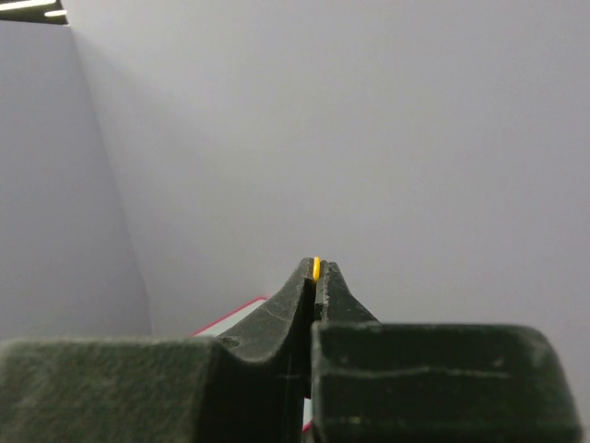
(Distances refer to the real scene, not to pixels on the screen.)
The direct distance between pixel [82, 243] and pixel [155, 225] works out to 16.5 centimetres.
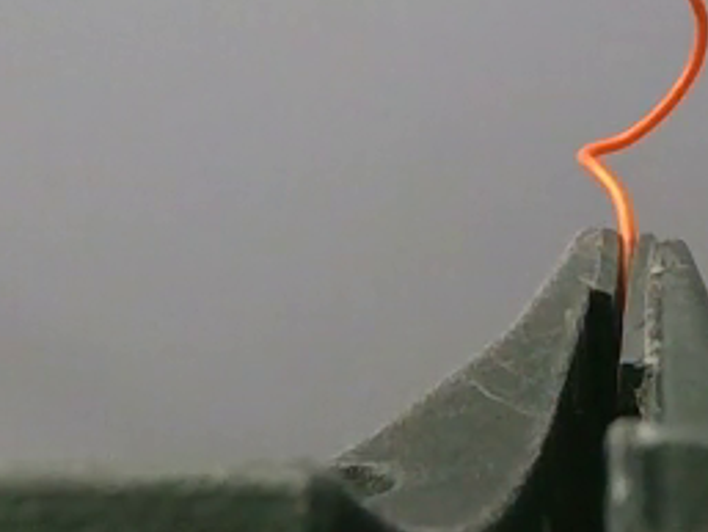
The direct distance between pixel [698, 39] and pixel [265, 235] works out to 28.9 centimetres.
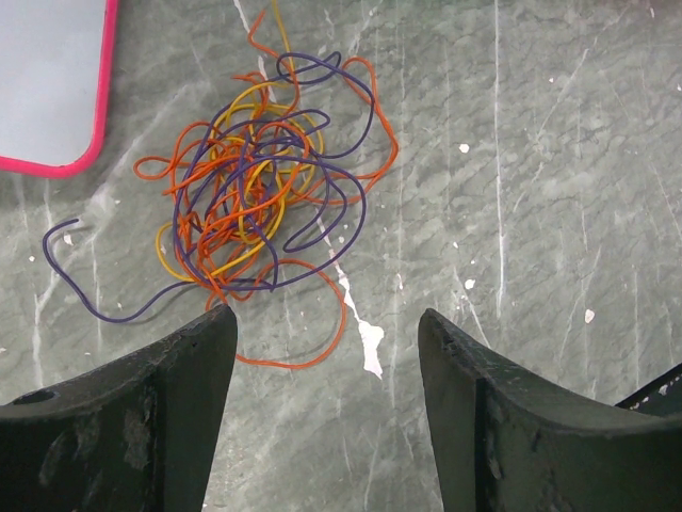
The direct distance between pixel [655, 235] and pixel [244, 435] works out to 35.1 centimetres.
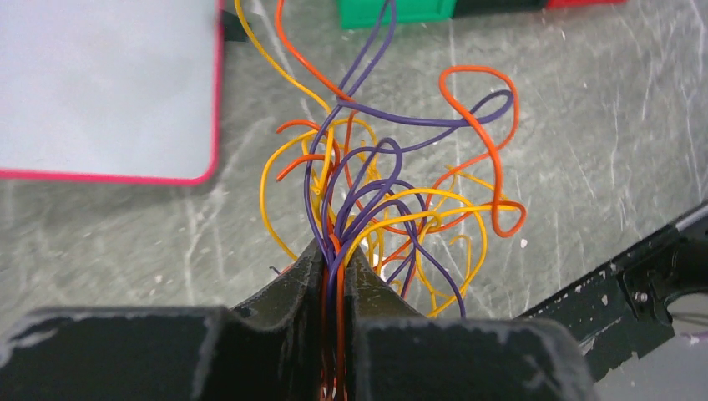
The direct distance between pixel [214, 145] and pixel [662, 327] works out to 58.1 centimetres.
